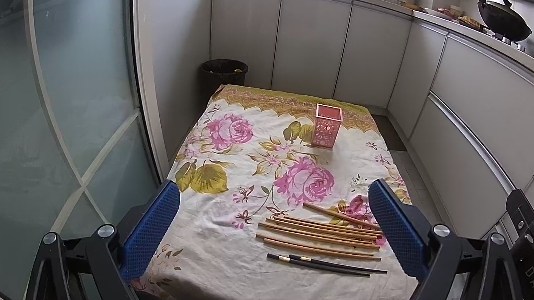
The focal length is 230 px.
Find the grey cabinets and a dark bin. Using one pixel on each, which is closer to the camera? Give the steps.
Grey cabinets: pixel (313, 41), depth ~ 131.0 cm
Dark bin: pixel (223, 77), depth ~ 111.9 cm
Depths: 111.9 < 131.0
Closer to the camera: dark bin
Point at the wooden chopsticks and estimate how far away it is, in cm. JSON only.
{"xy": [318, 229], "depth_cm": 43.5}
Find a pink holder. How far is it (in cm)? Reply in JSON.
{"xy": [327, 124], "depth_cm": 64.9}
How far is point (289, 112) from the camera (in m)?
0.830
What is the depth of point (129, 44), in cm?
42.1
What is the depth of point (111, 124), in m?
0.399
